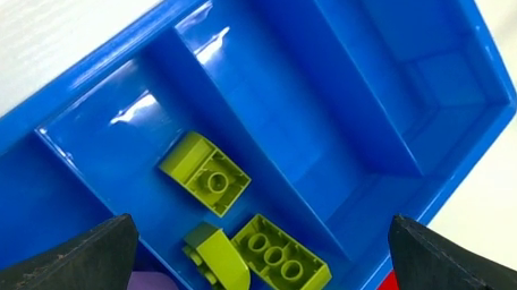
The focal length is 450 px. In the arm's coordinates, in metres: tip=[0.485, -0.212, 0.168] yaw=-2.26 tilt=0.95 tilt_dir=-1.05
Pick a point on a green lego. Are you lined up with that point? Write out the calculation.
Green lego: pixel (290, 269)
Going straight down, the gripper lands at: (166, 199)
Gap right in the picture ≈ 0.068 m
Gap up in the picture ≈ -0.044 m
Picture right, in the arm's axes = (cos(yaw), sin(yaw)) = (cos(-2.26), sin(-2.26)) = (-0.636, -0.772)
Picture up, in the arm's axes = (-sin(yaw), cos(yaw)) = (0.772, -0.636)
Move = gap right * picture right + gap up * picture up = 0.068 * (-0.636, -0.772) + (-0.044) * (0.772, -0.636) = (-0.077, -0.025) m
Goal = tip + move = (0.485, -0.212) + (-0.077, -0.025) = (0.408, -0.237) m
Length of the move = sqrt((-0.077)^2 + (-0.025)^2) = 0.081 m
Lined up (within 0.02 m)? 0.081 >= 0.02, so no
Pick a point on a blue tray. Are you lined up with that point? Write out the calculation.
Blue tray: pixel (330, 56)
Going straight down, the gripper lands at: (166, 199)
Gap right in the picture ≈ 0.098 m
Gap up in the picture ≈ 0.092 m
Picture right, in the arm's axes = (cos(yaw), sin(yaw)) = (cos(-2.26), sin(-2.26)) = (-0.636, -0.772)
Picture up, in the arm's axes = (-sin(yaw), cos(yaw)) = (0.772, -0.636)
Move = gap right * picture right + gap up * picture up = 0.098 * (-0.636, -0.772) + 0.092 * (0.772, -0.636) = (0.009, -0.134) m
Goal = tip + move = (0.485, -0.212) + (0.009, -0.134) = (0.494, -0.346) m
Length of the move = sqrt(0.009^2 + (-0.134)^2) = 0.134 m
Lined up (within 0.02 m)? 0.134 >= 0.02, so no
